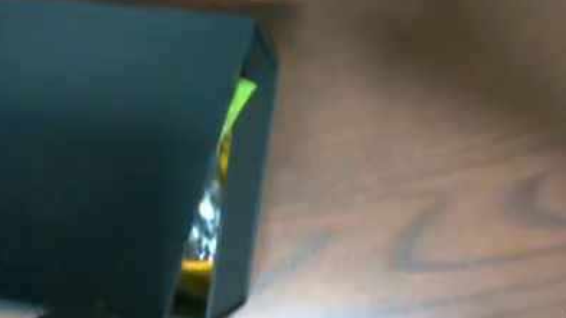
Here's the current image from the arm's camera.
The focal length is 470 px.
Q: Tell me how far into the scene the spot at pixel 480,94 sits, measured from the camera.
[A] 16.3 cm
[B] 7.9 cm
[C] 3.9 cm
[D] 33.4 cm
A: D
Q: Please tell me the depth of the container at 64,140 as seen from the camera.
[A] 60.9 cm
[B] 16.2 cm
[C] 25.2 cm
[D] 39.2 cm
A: C
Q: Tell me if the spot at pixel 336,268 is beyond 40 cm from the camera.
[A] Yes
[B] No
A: B
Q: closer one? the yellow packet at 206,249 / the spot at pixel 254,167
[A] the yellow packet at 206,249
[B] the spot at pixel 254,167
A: A
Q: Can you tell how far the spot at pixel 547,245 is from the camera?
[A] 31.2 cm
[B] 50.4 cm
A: A
